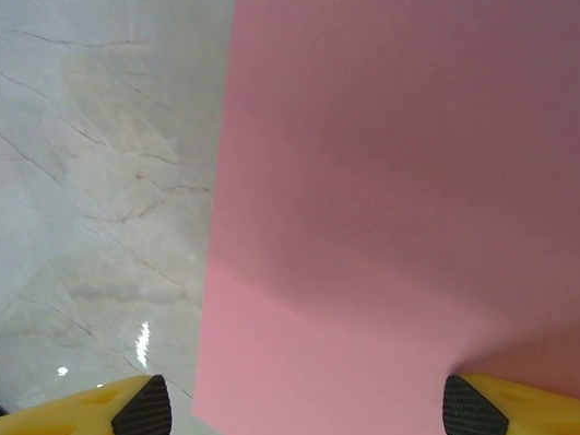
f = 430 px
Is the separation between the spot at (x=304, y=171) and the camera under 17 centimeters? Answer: yes
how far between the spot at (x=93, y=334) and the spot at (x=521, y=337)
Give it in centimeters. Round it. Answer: Close to 15 centimeters.
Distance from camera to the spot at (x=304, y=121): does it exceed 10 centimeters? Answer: no
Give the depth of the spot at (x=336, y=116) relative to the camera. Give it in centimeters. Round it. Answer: Somewhere near 8 centimeters.
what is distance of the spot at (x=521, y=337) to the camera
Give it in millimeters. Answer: Maybe 76 millimeters.
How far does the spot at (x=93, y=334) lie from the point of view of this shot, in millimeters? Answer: Estimated at 169 millimeters.
